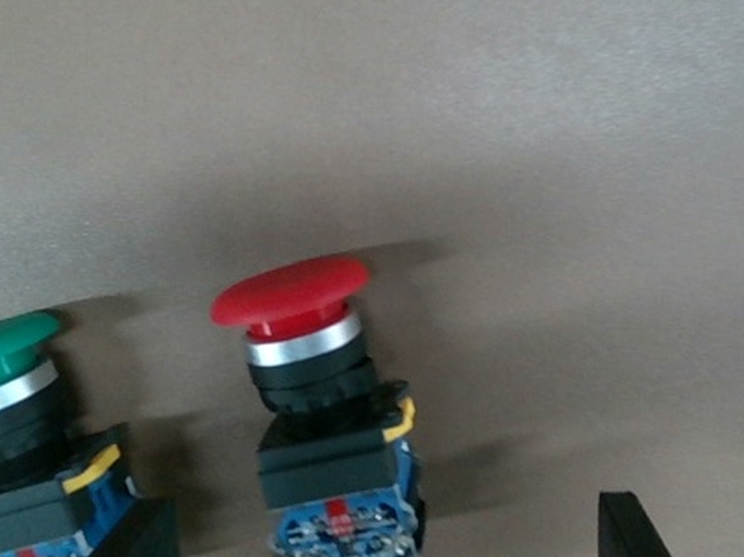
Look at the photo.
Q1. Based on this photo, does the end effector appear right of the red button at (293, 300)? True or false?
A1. True

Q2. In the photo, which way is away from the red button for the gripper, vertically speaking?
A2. down

